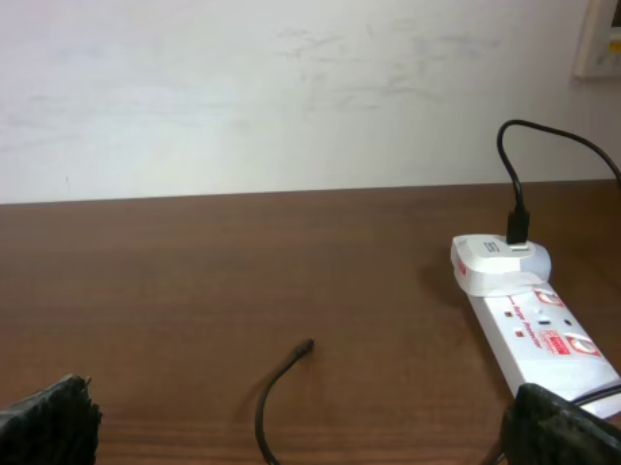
If arms enter from the left and right edges of the photo and the nearer arm always does the grasp, should the left arm take the power strip at (539, 324)? no
Printing this photo line by line beginning at the top, would the black plug at (517, 225) start printing earlier than the power strip at (539, 324)? yes
If someone blew on the black plug at (517, 225) from the side facing away from the middle of the photo, which way would it drift in the image, right or left? left
